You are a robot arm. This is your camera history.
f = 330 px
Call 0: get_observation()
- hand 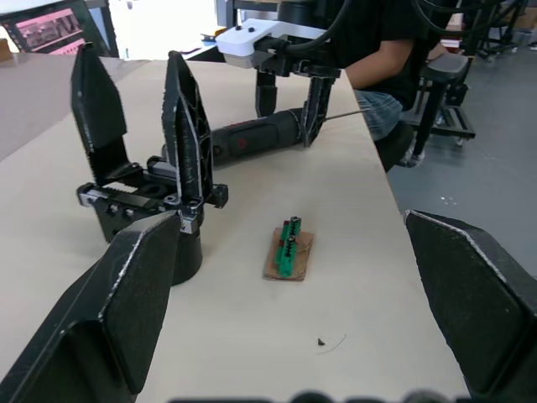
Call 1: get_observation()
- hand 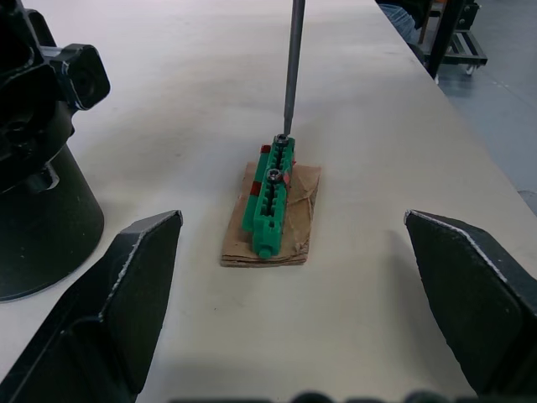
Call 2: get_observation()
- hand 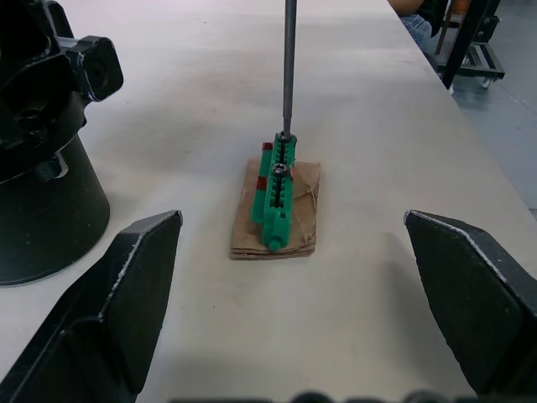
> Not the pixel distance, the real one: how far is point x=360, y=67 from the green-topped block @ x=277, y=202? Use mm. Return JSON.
{"estimate_mm": 153}
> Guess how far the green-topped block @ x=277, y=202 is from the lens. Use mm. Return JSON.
{"estimate_mm": 107}
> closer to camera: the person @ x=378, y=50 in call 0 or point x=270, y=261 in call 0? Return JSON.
{"estimate": "point x=270, y=261 in call 0"}
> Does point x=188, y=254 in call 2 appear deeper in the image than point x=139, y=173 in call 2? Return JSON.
{"estimate": false}
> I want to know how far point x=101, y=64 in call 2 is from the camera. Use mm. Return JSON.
{"estimate_mm": 77}
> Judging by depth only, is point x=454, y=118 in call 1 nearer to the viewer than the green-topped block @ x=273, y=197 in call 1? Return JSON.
{"estimate": false}
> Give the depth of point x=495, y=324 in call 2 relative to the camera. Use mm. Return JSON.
{"estimate_mm": 62}
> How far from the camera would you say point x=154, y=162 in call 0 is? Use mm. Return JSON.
{"estimate_mm": 212}
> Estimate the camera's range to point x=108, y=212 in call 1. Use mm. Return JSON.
{"estimate_mm": 122}
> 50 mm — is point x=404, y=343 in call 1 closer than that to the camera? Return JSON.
{"estimate": false}
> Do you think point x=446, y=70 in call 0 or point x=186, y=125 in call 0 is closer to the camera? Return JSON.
{"estimate": "point x=186, y=125 in call 0"}
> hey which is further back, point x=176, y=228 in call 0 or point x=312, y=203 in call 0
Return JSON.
{"estimate": "point x=312, y=203 in call 0"}
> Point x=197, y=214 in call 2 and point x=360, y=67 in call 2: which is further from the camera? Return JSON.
{"estimate": "point x=360, y=67 in call 2"}
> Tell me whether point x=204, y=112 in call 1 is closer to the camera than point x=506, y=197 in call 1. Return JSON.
{"estimate": false}
